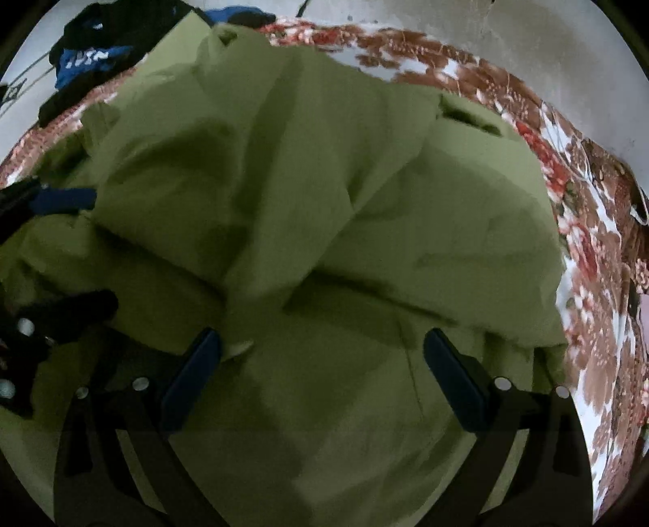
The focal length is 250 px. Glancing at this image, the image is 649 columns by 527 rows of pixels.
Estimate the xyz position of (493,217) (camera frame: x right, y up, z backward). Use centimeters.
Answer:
(15.2, 4.1, -18.3)

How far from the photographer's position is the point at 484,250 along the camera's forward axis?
16.4 cm

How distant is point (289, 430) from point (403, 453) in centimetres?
5.8

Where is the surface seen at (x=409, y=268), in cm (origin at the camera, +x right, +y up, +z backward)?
(5.3, -0.4, -14.8)

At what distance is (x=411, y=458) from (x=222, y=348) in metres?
0.11

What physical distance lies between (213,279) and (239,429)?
76 mm

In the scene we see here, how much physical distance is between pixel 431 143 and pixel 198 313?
246mm

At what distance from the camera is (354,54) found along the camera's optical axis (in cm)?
35.5

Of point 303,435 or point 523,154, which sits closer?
point 303,435

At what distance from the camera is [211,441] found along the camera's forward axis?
8.8cm

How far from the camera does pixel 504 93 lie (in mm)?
309

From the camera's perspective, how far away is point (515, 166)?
0.21 m

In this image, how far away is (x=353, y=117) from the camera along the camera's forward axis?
156 millimetres

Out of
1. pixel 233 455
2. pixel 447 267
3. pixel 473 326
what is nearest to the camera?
pixel 233 455

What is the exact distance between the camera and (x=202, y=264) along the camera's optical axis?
115mm

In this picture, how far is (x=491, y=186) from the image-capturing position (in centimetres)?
19.9

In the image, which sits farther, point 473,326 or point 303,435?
point 473,326
